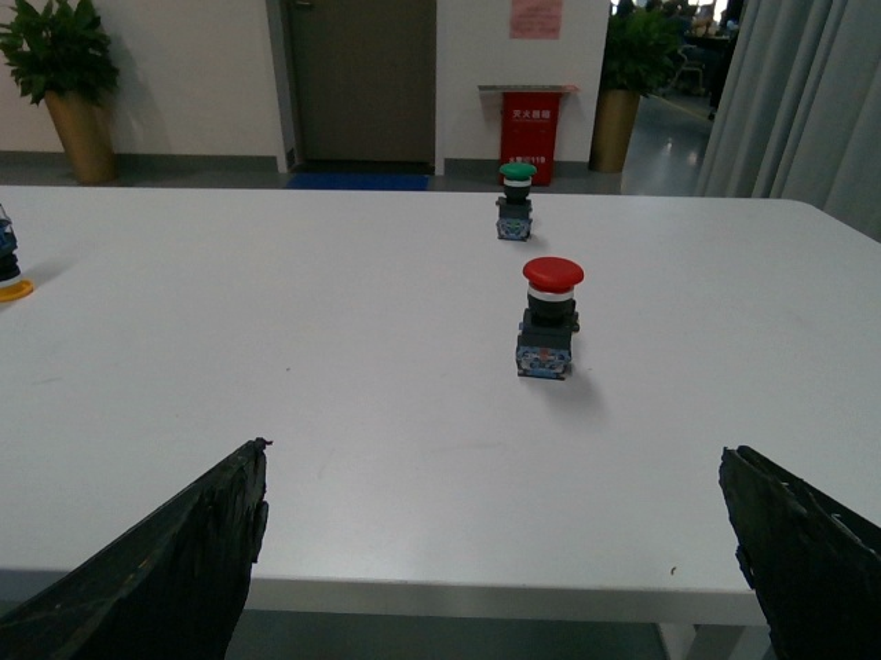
Prompt: I'd like the distance from the camera to the red button at pixel 551,318. Measure in centimeters.
Response: 34.4 centimetres

Prompt: If you want to line up with the red button at pixel 551,318, is it a left or a right move?
Response: right

